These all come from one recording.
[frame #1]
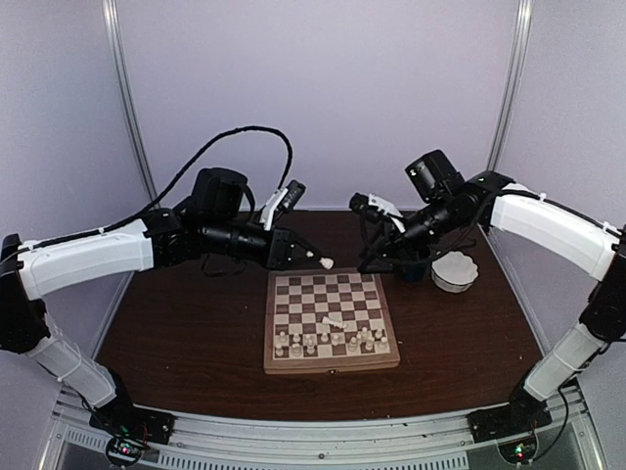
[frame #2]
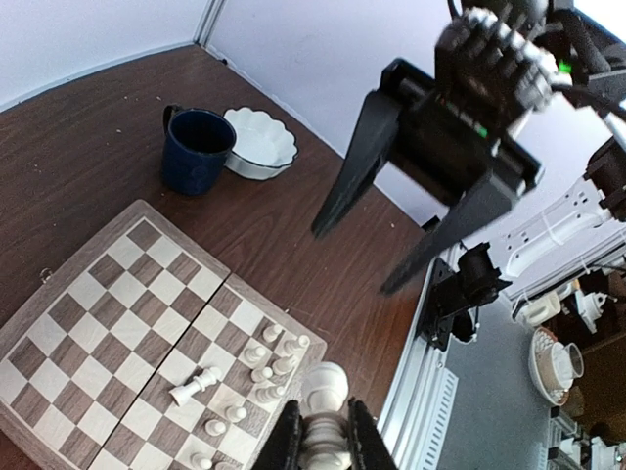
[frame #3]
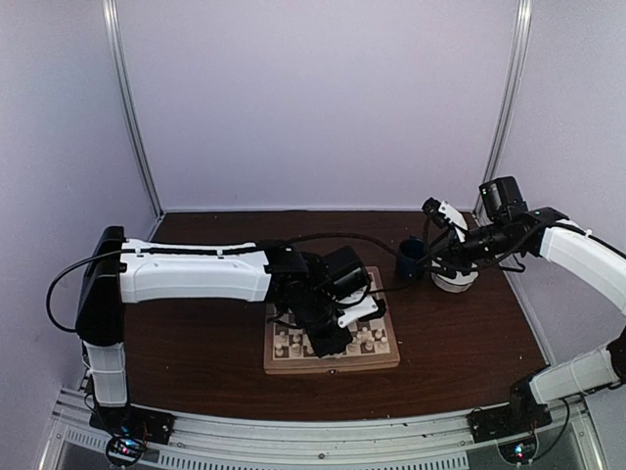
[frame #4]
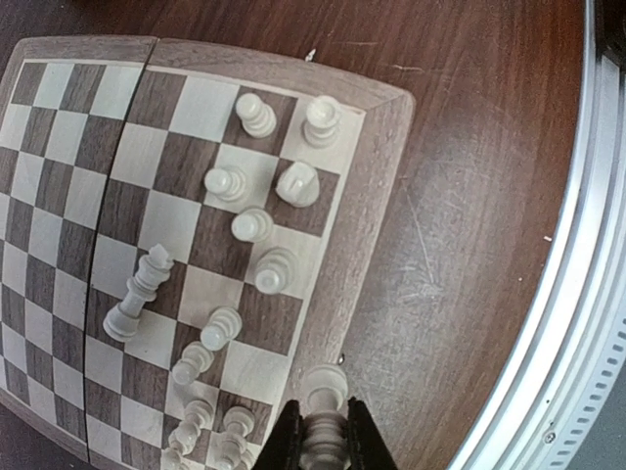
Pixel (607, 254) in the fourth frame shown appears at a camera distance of 17.6 centimetres.
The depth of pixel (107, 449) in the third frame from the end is 20.4 centimetres.
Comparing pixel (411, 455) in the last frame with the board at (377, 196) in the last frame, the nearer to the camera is the board at (377, 196) in the last frame.
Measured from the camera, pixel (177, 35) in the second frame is 59.0 centimetres away.
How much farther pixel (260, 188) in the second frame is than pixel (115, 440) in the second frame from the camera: 28.0 centimetres.
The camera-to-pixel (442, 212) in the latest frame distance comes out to 17.6 centimetres.
